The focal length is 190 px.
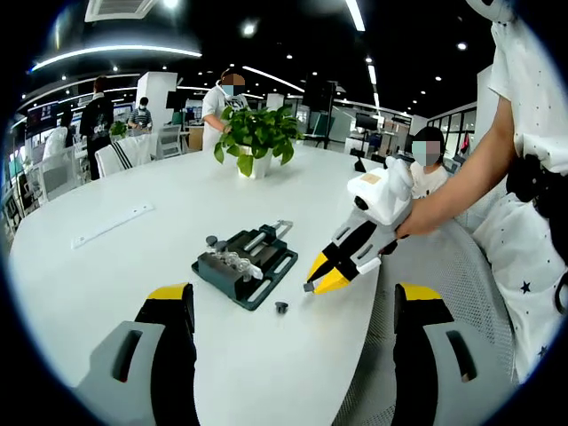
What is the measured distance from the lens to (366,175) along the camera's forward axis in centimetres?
21.6

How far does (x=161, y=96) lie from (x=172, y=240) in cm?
552.6

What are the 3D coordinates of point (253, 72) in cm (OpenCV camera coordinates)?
(-106.0, -406.8, 457.1)

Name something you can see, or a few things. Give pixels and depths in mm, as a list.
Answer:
- potted plant (258, 133): 637 mm
- loose stopper (281, 307): 228 mm
- vise (244, 261): 250 mm

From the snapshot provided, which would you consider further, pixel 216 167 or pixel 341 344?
pixel 216 167

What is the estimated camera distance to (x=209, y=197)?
54.2cm

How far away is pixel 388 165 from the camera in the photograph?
19.9cm

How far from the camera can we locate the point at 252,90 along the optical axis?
498.5 centimetres

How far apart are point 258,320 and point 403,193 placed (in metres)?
0.241

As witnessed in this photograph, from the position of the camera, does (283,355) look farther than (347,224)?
No

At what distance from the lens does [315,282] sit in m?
0.263

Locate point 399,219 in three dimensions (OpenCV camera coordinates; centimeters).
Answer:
(14.0, 1.7, 20.4)

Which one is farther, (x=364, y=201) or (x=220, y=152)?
(x=220, y=152)

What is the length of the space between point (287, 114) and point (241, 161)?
260 mm

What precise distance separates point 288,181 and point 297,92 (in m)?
5.621

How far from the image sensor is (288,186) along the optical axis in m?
0.701

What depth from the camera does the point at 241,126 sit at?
2.125 ft

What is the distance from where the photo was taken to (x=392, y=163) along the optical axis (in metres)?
0.191
